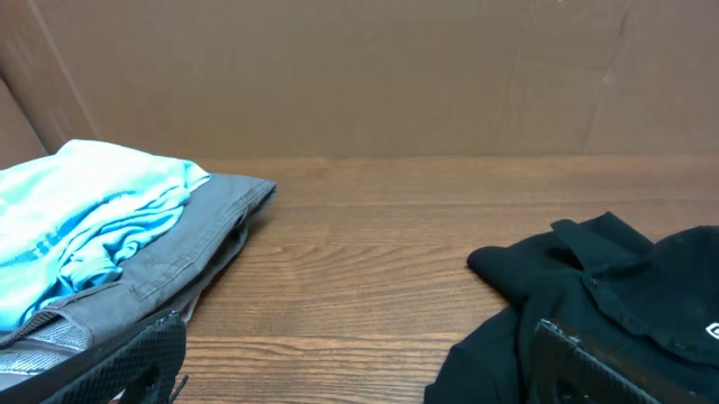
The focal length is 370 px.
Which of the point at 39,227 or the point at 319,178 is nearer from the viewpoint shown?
the point at 39,227

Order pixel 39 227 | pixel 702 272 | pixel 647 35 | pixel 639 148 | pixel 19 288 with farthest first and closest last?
pixel 639 148 → pixel 647 35 → pixel 702 272 → pixel 39 227 → pixel 19 288

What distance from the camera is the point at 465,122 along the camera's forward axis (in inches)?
23.05

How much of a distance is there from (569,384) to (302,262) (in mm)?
323

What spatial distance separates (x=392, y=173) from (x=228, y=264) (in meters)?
0.28

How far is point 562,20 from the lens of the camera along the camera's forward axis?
0.51 m

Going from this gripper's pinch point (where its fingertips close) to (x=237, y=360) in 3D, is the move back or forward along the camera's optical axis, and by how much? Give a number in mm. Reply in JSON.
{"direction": "forward", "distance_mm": 186}

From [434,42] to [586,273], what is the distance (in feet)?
1.21

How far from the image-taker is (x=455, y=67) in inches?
21.23

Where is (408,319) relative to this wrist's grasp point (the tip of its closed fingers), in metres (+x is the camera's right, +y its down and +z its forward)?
(0.041, 0.066, 0.219)

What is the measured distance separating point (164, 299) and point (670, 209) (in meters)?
0.57

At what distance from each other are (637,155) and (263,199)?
2.009 ft

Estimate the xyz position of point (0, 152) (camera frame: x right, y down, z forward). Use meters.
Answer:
(-0.549, -0.078, 0.551)

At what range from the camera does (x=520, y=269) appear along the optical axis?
12.94 inches

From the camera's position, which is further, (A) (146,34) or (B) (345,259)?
(A) (146,34)

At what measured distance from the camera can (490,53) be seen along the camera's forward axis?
20.77 inches

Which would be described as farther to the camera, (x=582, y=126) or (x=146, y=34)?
(x=582, y=126)

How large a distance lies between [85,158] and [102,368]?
1.249 feet

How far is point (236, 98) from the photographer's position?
1.859 ft

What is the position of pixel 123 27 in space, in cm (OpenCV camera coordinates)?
(-34.0, -25.1, 51.5)

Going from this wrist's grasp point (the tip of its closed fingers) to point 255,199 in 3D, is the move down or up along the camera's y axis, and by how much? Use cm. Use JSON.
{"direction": "up", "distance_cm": 3.8}

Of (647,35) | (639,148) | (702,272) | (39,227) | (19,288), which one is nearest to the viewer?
(19,288)

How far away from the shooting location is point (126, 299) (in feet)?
0.78

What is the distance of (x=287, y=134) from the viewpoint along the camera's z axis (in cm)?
59.8

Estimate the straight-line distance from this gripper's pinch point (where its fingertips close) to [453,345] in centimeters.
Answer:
22.3

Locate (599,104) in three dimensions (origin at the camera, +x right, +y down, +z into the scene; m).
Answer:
(0.374, -0.155, 0.568)

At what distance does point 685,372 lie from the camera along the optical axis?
0.25 m
